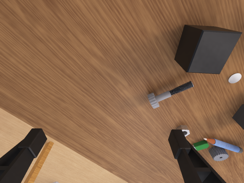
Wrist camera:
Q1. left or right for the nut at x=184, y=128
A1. Right

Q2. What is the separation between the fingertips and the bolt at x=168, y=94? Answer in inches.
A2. 6.5 inches

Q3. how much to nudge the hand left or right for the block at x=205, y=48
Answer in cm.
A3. Right by 10.7 centimetres

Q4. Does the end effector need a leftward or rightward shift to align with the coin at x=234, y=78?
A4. Right

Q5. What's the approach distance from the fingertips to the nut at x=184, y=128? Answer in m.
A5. 0.135 metres

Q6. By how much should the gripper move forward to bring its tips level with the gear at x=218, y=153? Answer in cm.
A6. 12.7 centimetres

